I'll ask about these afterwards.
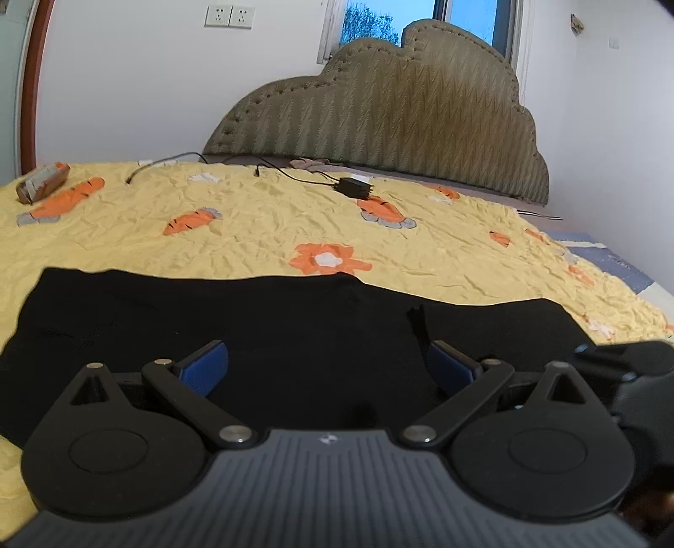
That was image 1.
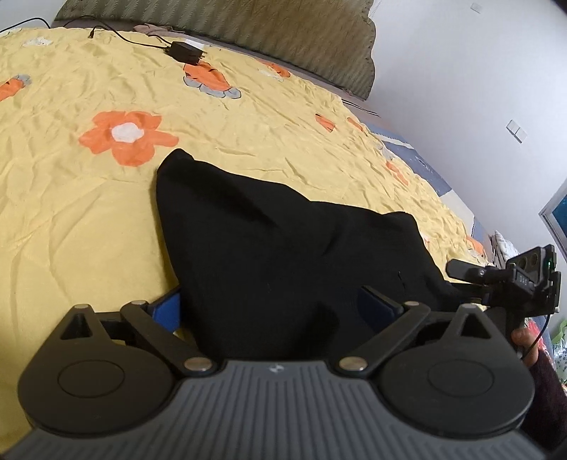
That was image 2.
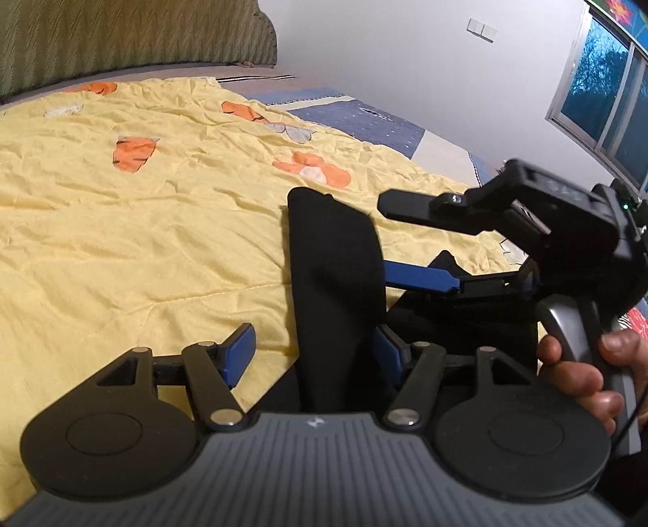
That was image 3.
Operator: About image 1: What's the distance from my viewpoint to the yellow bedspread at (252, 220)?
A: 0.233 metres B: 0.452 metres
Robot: B: 0.452 metres
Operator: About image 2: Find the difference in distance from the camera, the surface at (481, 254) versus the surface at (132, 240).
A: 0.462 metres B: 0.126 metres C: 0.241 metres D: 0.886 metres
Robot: A: 0.462 metres
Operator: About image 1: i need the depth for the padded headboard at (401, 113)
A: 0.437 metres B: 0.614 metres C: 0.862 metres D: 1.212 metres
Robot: D: 1.212 metres
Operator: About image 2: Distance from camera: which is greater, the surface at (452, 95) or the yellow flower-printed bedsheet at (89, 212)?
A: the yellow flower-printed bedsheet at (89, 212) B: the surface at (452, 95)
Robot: B: the surface at (452, 95)
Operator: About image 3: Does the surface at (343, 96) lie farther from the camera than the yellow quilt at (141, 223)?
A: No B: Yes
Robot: B: Yes
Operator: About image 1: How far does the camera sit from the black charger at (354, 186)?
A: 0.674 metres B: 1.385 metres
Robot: A: 0.674 metres
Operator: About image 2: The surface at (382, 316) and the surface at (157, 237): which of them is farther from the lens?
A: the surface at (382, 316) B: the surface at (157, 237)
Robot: B: the surface at (157, 237)
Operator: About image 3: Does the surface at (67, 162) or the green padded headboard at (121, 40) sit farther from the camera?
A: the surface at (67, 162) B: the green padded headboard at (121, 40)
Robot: B: the green padded headboard at (121, 40)
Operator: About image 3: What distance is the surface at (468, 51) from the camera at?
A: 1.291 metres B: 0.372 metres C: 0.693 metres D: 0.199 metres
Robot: A: 1.291 metres
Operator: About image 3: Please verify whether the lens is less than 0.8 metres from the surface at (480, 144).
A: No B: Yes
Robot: A: No
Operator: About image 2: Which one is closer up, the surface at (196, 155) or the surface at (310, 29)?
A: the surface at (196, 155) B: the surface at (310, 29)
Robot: A: the surface at (196, 155)
